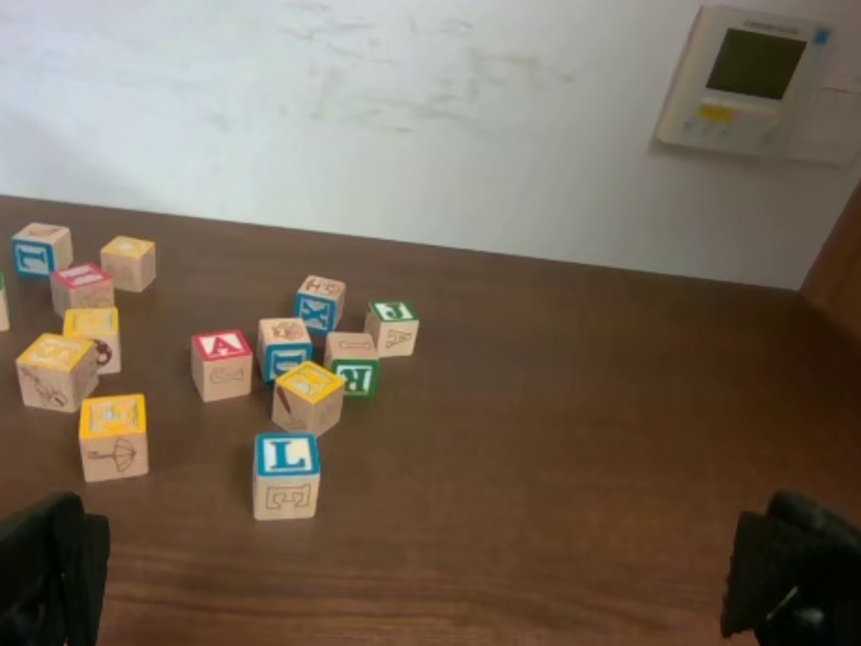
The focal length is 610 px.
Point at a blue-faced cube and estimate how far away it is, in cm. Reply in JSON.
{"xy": [42, 244], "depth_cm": 45.8}
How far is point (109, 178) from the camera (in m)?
0.60
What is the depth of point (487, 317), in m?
0.53
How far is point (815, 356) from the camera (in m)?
0.56
